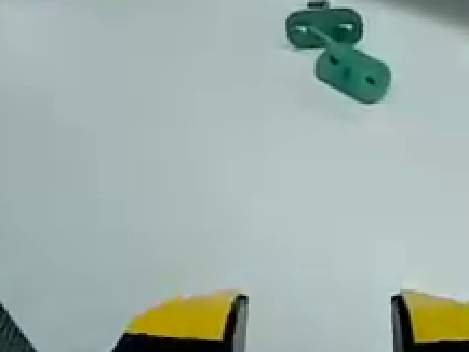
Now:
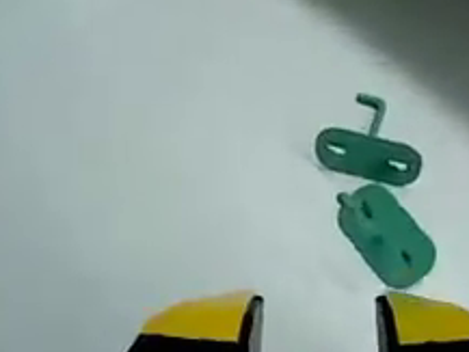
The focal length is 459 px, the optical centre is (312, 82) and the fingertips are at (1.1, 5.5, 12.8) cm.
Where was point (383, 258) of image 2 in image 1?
[352, 83]
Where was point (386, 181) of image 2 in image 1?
[343, 41]
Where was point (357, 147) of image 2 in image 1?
[317, 20]
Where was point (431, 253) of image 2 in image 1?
[388, 73]
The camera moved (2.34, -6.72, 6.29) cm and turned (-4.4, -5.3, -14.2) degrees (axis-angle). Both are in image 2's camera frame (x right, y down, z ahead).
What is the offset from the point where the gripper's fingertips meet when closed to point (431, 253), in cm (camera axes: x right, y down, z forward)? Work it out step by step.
Match in image 1: (388, 73)
Lens distortion: noticeable, but triangulation still works here
Without the rotation = (388, 73) rotated by (4.4, 5.3, 14.2) degrees = (437, 62)
Disparity in y = 62 - 253 = -191 px
Pixels from centre = 62 - 82 = -20 px
Depth = (focal length × move down - pixels from centre × move ahead) / disparity = (459 × (-6.72) - (-20) × 6.29) / (-191) = (-3084.48 - (-125.8)) / (-191) = -2958.68 / (-191) = 15.5 cm
Right of the camera ≈ 4.3 cm
Down from the camera ≈ 6.2 cm
Offset = (right, down, depth) - fingertips = (4.3, 6.2, 15.5) - (1.1, 5.5, 12.8) = (3.2, 0.7, 2.7) cm
Between the fingers? no
